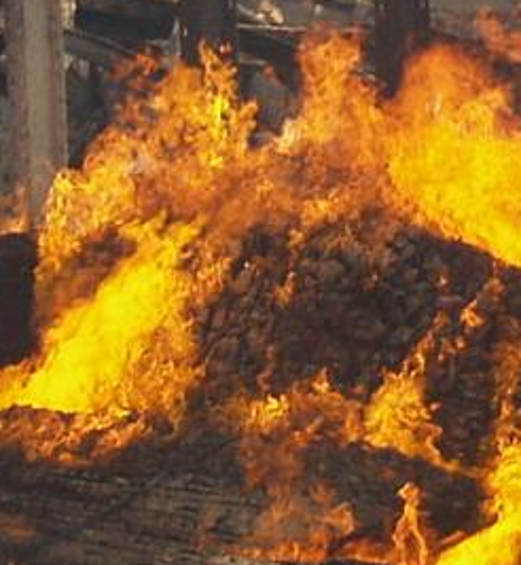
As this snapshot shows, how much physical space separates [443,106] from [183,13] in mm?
1611

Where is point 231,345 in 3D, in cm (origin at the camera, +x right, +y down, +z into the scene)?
(-13, 28, 835)

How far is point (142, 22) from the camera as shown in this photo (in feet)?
49.0

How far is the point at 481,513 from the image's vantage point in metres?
7.33

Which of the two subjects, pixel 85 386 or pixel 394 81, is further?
pixel 394 81

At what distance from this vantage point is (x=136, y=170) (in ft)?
37.0

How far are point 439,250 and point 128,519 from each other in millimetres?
1875

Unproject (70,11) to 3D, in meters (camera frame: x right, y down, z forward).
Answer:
(-1.42, -2.04, 14.50)

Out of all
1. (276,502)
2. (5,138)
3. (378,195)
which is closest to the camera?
(276,502)

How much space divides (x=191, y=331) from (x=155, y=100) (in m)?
3.62

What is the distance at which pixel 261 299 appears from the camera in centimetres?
846

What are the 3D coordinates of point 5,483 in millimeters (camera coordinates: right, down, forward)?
(-1066, 841, 7925)

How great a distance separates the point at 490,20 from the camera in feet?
42.6

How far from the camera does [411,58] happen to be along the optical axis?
10.7m

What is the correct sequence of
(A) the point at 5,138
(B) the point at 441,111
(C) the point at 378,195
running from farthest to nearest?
(A) the point at 5,138 → (B) the point at 441,111 → (C) the point at 378,195

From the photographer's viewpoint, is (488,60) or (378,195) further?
(488,60)

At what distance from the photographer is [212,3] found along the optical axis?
1102 centimetres

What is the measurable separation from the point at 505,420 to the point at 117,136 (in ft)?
21.9

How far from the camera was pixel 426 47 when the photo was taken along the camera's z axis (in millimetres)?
10790

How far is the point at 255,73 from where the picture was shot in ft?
45.6

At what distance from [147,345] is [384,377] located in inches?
48.0

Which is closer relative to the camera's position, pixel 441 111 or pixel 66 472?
pixel 66 472

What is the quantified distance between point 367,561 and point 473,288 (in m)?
1.81
